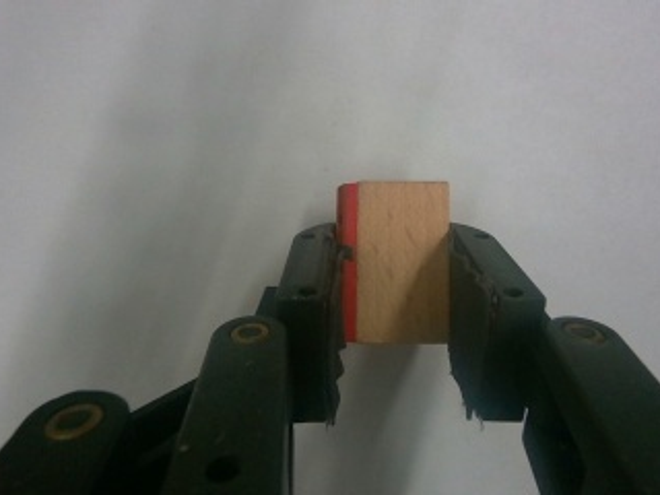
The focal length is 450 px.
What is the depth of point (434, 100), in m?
0.13
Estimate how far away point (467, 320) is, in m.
0.08
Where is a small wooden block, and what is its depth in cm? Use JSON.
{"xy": [397, 260], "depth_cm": 8.6}
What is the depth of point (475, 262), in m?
0.08
